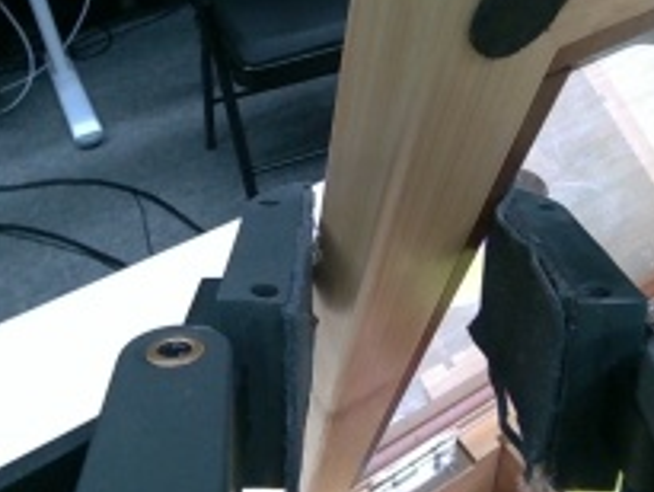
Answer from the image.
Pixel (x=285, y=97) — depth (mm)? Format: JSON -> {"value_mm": 1806}
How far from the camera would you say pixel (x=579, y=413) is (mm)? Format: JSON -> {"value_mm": 78}
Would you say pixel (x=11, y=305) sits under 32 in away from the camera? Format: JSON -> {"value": false}
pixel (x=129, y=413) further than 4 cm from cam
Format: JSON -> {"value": true}
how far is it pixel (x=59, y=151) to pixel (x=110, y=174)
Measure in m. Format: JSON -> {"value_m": 0.180}
